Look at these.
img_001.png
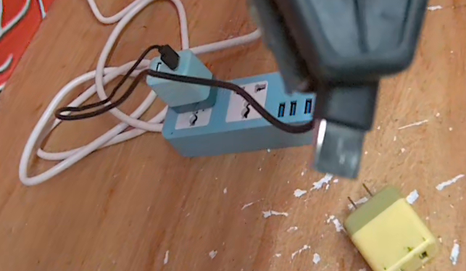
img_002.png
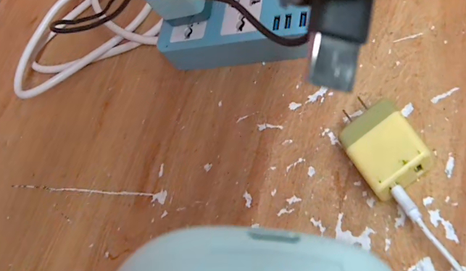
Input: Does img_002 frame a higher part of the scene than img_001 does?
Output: no
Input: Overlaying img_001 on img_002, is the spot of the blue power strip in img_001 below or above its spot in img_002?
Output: below
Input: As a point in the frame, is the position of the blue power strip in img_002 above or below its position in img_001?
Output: above
